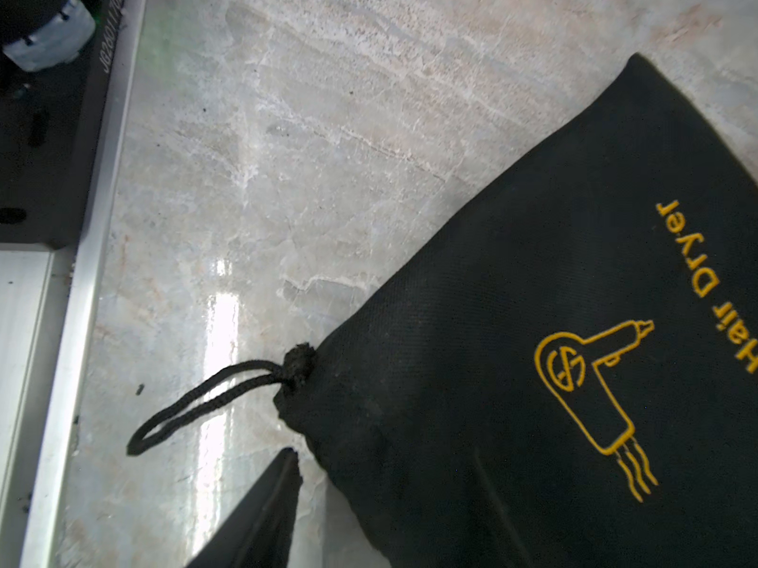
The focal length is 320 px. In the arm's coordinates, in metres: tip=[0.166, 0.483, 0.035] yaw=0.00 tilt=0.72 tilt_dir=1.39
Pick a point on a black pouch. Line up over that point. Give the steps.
Black pouch: at (577, 397)
Where the gripper would land: (377, 445)
Gap right in the picture ~ 0.083 m
Gap up in the picture ~ 0.016 m
Picture right, in the arm's axes = (cos(yaw), sin(yaw)) = (cos(0.00), sin(0.00)) = (1.000, 0.000)
Picture up, in the arm's axes = (-sin(yaw), cos(yaw)) = (0.000, 1.000)
Move = gap right * picture right + gap up * picture up = 0.083 * (1.000, 0.000) + 0.016 * (0.000, 1.000) = (0.083, 0.016) m
New position = tip + move = (0.166, 0.483) + (0.083, 0.016) = (0.249, 0.499) m
Length of the move = sqrt(0.083**2 + 0.016**2) = 0.085 m
Lined up before the move (within 0.02 m)? 0.085 >= 0.02, so no
